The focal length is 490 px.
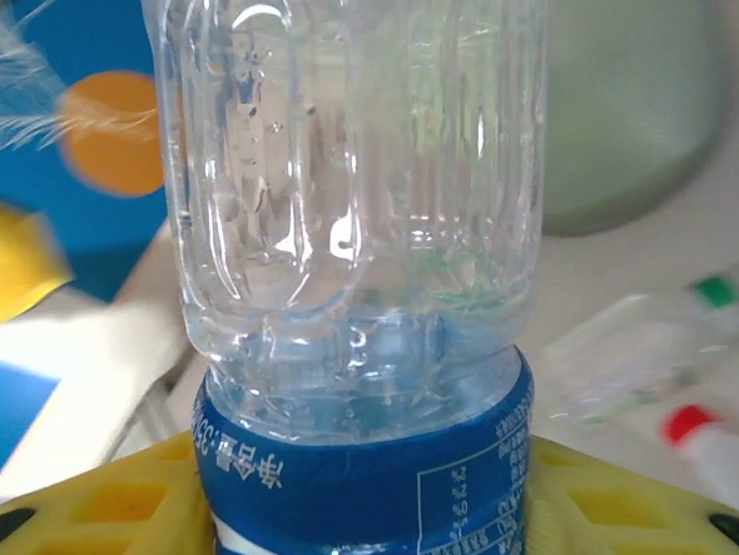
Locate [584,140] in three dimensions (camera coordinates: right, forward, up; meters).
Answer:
(0.141, 0.323, 0.090)

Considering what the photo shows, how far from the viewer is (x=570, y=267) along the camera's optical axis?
420 mm

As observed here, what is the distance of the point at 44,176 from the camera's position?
0.618m

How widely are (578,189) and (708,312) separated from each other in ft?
0.400

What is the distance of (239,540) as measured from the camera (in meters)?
0.064

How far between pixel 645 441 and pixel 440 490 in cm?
32.4

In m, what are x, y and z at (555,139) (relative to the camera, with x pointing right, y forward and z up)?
(0.122, 0.322, 0.090)

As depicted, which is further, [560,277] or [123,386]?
[123,386]

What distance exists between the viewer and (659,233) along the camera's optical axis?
0.385 metres

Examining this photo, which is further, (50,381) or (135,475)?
(50,381)

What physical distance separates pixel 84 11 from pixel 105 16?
0.92 inches

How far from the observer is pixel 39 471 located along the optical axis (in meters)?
0.726

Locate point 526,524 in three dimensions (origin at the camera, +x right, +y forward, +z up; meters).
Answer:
(0.023, 0.072, -0.036)

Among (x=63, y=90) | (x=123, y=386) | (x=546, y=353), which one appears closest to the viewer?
(x=546, y=353)

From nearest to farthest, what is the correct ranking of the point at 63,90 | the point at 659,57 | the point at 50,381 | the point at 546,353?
the point at 659,57, the point at 546,353, the point at 63,90, the point at 50,381

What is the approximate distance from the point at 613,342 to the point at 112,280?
2.149 ft

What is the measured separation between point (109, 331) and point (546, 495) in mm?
775

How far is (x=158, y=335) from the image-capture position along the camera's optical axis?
0.771 metres

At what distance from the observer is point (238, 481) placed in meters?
0.063

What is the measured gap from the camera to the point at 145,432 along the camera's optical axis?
0.740m

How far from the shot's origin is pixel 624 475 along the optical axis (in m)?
0.074

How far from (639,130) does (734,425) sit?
194 millimetres

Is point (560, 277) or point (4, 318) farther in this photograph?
point (560, 277)
